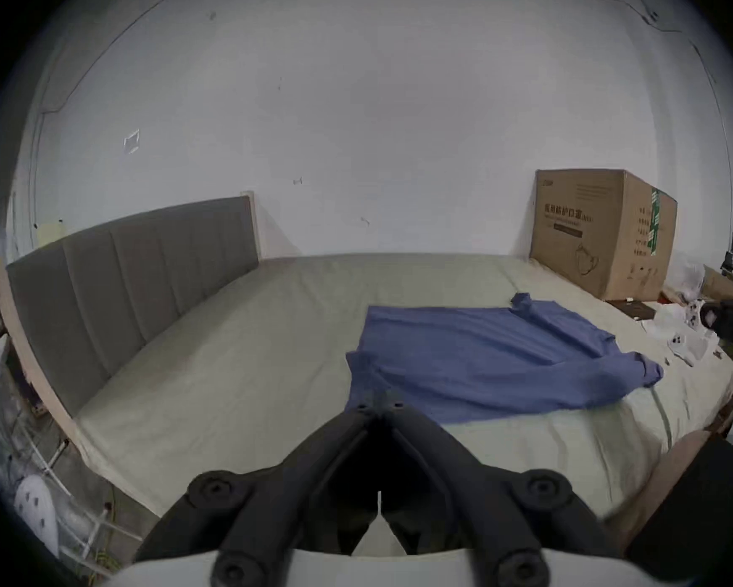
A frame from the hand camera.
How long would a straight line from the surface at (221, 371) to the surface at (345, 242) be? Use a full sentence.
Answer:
The distance from the surface at (221, 371) to the surface at (345, 242) is 91.0 centimetres.
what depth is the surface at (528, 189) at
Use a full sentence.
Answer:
The camera is separated from the surface at (528, 189) by 101.4 centimetres.
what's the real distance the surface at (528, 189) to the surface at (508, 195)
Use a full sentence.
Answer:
A straight line from the surface at (528, 189) to the surface at (508, 195) would be 13.7 centimetres long.
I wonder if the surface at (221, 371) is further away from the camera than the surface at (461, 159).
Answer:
No.
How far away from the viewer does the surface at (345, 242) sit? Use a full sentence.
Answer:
The range from the camera to the surface at (345, 242) is 119.6 centimetres.
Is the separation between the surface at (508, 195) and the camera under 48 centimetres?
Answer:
No.
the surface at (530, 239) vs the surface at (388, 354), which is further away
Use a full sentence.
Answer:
Of the surface at (530, 239) and the surface at (388, 354), the more distant from the viewpoint is the surface at (530, 239).
